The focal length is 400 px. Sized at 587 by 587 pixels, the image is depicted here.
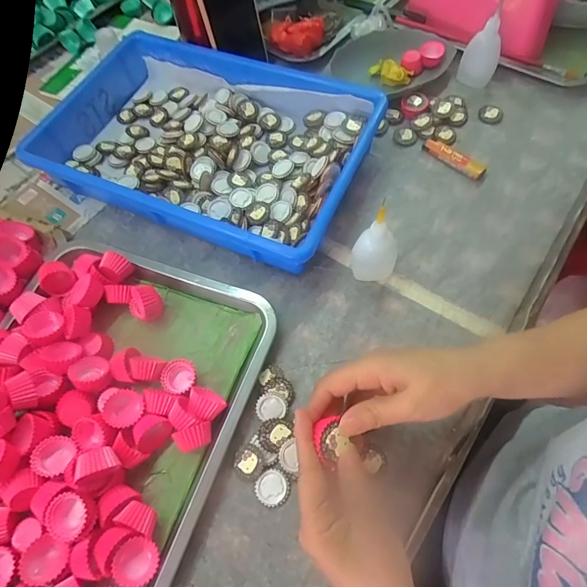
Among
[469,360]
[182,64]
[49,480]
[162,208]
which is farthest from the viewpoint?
[182,64]

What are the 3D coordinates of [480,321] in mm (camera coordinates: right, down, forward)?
(183, 27, 390)

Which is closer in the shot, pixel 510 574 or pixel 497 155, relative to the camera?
pixel 510 574

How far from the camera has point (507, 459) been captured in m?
0.39

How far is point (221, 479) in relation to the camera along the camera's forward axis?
34.1 cm

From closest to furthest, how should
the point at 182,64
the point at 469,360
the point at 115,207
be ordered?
1. the point at 469,360
2. the point at 115,207
3. the point at 182,64

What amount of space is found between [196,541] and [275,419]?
11.3 centimetres

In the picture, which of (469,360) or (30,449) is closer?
(469,360)

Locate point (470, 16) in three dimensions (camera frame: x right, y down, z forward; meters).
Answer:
(0.233, -0.364, 0.525)

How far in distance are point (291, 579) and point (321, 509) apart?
0.326 ft

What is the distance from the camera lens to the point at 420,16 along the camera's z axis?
0.56 meters

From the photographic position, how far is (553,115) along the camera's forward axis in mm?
501

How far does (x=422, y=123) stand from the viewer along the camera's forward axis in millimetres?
500

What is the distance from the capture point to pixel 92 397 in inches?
14.22

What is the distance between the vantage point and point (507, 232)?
0.44 m

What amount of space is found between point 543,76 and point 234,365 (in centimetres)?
53.2

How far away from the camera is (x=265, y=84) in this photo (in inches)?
19.65

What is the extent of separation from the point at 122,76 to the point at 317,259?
37.0 centimetres

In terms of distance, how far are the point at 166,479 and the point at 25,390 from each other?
0.14 metres

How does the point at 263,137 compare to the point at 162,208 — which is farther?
the point at 263,137

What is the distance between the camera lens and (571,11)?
0.51 m

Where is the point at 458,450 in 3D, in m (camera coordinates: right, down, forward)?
(0.143, 0.137, 0.346)

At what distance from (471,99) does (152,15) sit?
1.668ft
